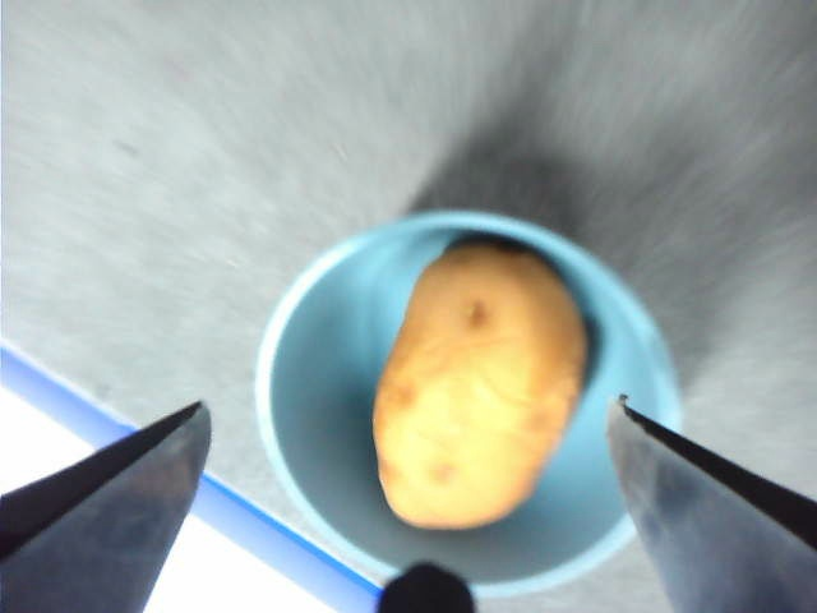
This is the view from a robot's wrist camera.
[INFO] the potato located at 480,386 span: 3.7 inches
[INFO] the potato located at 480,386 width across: 2.2 inches
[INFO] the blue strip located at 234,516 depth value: 10.7 inches
